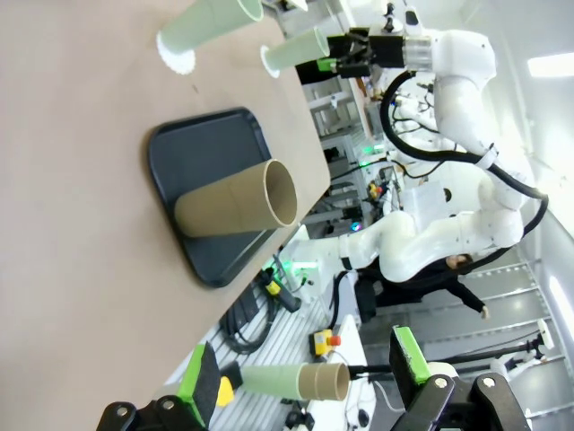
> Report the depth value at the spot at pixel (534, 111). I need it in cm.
272.6 cm.
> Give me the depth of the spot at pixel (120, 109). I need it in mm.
350 mm.
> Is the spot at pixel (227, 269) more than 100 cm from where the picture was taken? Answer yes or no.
No.
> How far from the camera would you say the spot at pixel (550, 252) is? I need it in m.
2.955 m.
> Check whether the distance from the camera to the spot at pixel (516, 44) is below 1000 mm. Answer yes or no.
No.
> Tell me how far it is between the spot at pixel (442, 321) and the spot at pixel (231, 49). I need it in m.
3.690 m.
